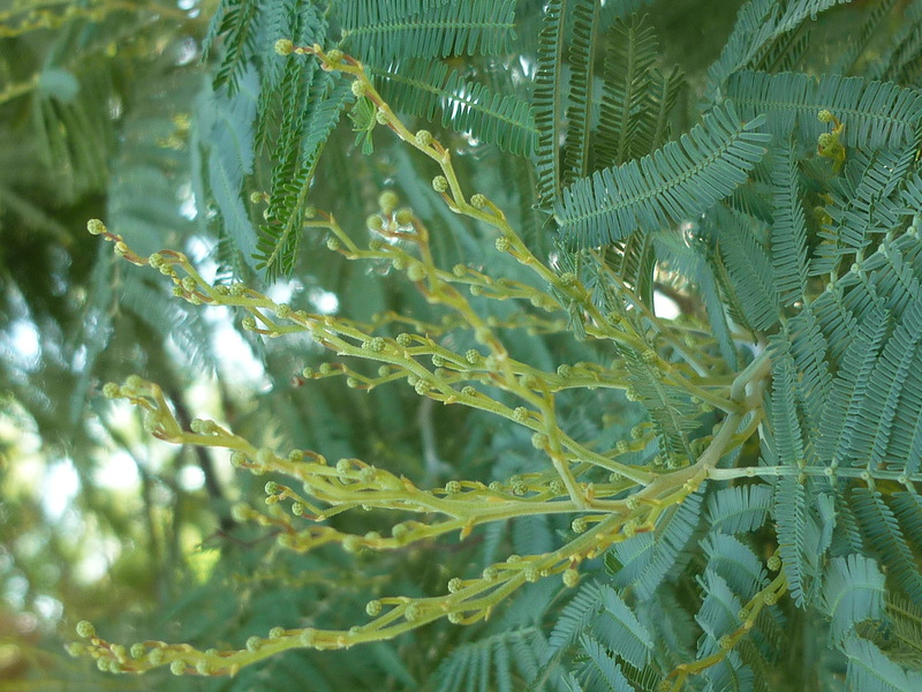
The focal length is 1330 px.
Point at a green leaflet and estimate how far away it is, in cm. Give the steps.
Location: (663, 182)
Edge pixels: (561, 231), (764, 134)
Apparent span = √((764 − 561)² + (231 − 134)²) = 225 px
Real span ≈ 3.4 cm
Depth = focal length × real span ÷ apparent span = 1330 × 3.4 ÷ 225 = 20.1 cm
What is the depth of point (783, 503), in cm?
20.5
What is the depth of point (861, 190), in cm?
20.3
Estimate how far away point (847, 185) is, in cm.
20.6
